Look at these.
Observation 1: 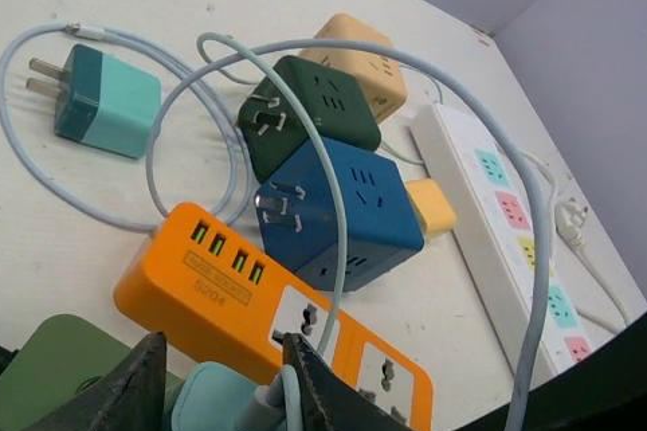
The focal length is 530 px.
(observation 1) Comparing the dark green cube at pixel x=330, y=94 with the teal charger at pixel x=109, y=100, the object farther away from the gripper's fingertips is the dark green cube.
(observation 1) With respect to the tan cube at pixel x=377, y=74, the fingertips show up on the left side of the frame.
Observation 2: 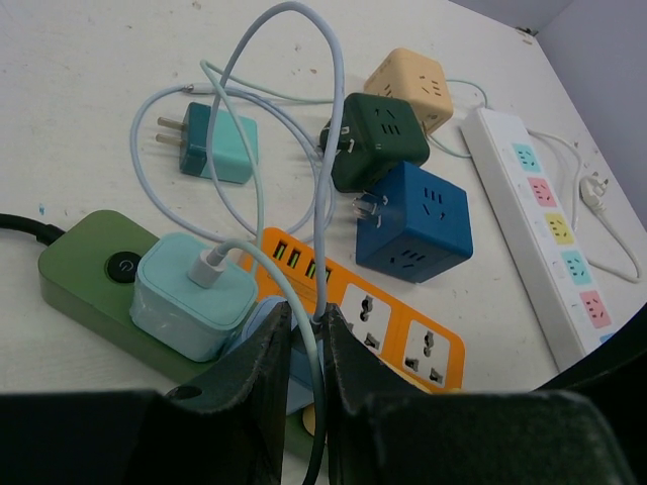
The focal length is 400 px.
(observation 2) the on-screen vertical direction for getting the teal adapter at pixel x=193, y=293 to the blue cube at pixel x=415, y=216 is up
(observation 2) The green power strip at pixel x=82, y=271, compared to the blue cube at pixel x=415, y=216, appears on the left side in the image.
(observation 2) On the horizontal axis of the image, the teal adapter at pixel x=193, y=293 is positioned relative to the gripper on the left.
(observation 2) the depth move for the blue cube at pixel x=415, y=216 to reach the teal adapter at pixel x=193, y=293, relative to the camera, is closer
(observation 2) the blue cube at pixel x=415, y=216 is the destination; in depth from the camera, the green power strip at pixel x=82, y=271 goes farther
